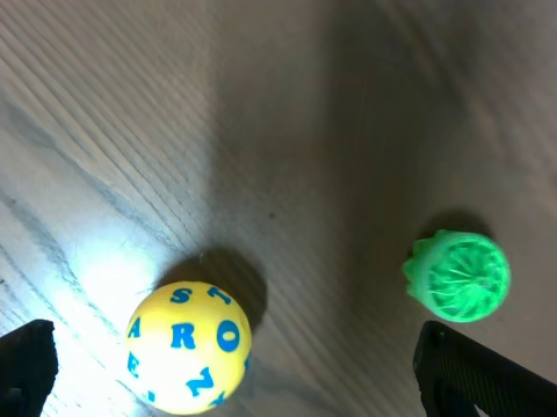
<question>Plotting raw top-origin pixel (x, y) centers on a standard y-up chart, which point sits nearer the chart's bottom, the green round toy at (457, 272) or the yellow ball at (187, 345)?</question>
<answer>the green round toy</answer>
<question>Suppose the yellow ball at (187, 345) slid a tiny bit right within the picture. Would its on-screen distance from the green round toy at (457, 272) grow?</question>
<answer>no</answer>
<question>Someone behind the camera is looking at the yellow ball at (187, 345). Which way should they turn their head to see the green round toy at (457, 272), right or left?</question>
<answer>right</answer>
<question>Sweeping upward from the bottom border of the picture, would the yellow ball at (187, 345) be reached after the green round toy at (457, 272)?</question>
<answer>no</answer>
